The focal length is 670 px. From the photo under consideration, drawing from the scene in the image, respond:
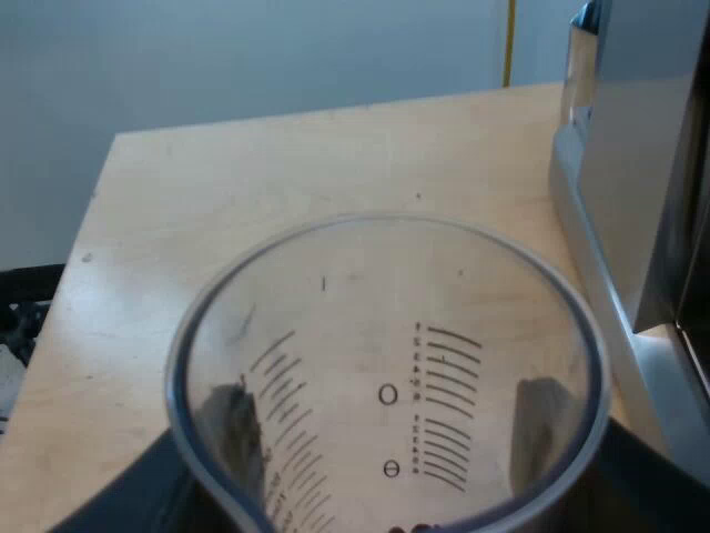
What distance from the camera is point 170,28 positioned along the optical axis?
100.6 cm

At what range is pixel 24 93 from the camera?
1.094 m

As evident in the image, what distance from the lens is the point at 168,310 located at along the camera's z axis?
0.447 m

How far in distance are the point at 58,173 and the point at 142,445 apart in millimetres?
962

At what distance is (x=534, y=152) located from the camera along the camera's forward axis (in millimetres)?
511

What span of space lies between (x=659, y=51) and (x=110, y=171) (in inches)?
17.12

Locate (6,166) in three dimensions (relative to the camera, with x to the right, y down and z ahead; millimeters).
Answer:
(-629, -206, 1192)

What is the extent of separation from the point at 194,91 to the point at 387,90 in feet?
1.005

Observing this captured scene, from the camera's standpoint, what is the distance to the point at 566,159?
0.427 m

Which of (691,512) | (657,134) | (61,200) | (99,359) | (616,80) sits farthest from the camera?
(61,200)

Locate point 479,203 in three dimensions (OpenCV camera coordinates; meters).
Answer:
(0.083, -0.057, 0.479)

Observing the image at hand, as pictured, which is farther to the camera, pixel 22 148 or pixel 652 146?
pixel 22 148

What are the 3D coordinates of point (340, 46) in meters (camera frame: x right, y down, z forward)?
(-0.035, -0.348, 0.992)

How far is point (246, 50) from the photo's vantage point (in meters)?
1.014

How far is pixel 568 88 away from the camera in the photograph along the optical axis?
1.527ft

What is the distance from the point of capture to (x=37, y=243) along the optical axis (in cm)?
129.9

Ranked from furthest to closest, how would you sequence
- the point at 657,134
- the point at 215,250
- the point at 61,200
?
the point at 61,200
the point at 215,250
the point at 657,134

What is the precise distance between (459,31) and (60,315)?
2.368 ft

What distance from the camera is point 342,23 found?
0.972 meters

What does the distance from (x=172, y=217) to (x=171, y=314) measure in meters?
0.099

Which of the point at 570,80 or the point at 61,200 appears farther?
the point at 61,200

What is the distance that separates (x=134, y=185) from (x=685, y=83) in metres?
0.419

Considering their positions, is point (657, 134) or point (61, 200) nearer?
point (657, 134)
